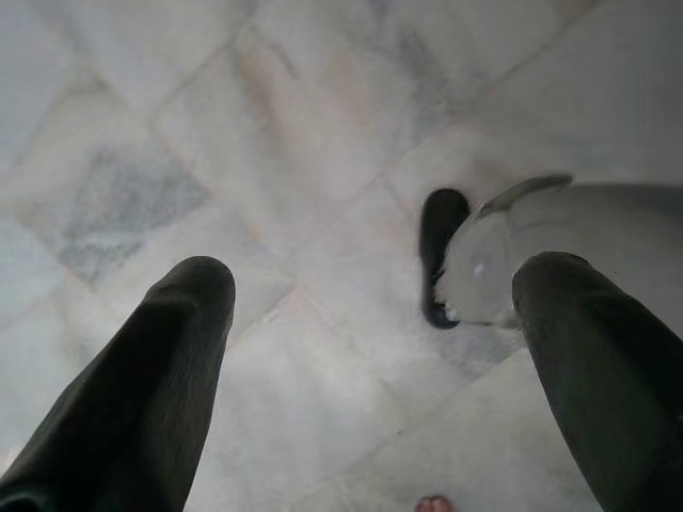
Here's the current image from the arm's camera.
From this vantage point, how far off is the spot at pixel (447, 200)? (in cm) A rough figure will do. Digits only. 57
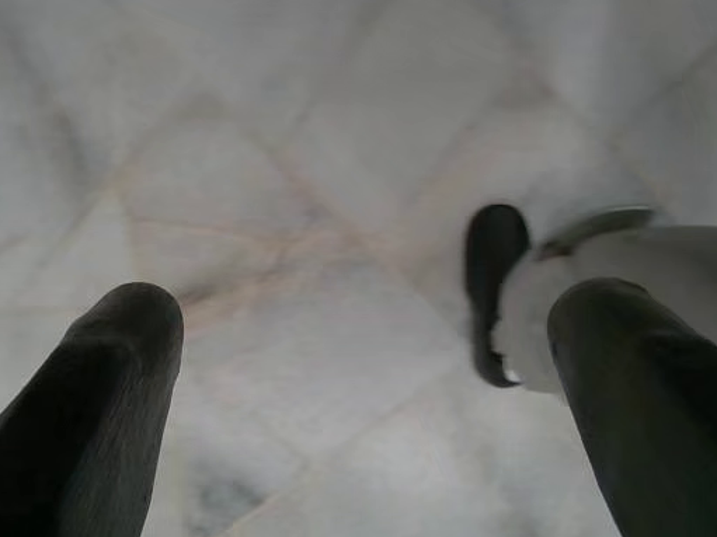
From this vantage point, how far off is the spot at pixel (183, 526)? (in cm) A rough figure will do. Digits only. 61
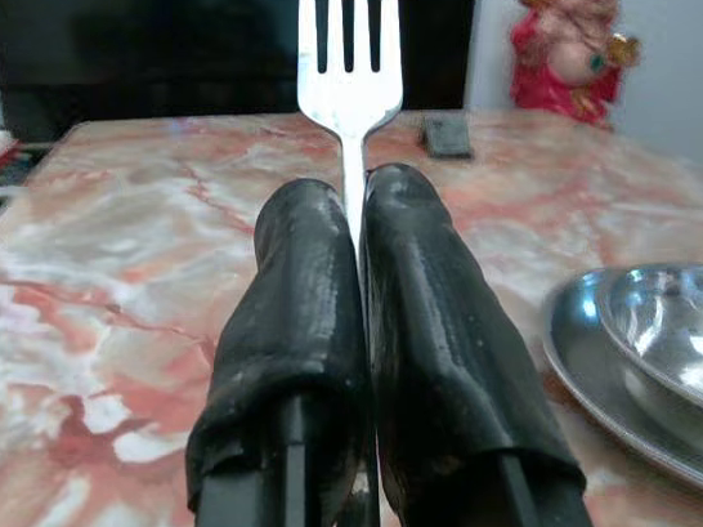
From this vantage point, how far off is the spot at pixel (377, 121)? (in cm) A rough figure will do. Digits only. 11
